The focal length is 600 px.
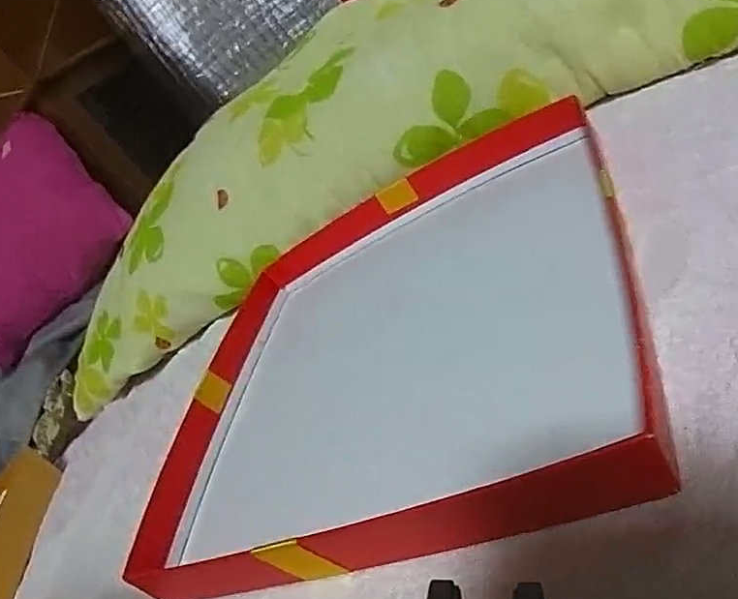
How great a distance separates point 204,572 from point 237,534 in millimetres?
43

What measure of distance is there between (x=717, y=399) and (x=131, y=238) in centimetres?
63.6

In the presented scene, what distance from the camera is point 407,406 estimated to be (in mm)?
256

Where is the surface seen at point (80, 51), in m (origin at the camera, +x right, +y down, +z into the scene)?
(-0.576, -0.515, 1.009)

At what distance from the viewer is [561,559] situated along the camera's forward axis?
0.156m

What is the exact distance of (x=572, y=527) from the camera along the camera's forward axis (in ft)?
0.528

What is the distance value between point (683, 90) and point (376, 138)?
8.66 inches

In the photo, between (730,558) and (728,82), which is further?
(728,82)

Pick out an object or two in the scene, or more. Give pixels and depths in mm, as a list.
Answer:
- box [448, 526]: 174 mm

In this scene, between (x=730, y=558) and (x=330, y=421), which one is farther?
(x=330, y=421)

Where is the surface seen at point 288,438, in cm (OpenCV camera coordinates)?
(-4.3, 7.1, 30.5)

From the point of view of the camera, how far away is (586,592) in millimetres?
142

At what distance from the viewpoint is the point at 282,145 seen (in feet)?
1.612

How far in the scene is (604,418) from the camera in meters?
0.182

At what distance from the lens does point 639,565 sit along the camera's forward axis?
13.8 centimetres

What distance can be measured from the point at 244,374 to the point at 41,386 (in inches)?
21.79

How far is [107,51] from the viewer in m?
1.061

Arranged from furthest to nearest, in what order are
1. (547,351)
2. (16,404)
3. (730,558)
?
1. (16,404)
2. (547,351)
3. (730,558)
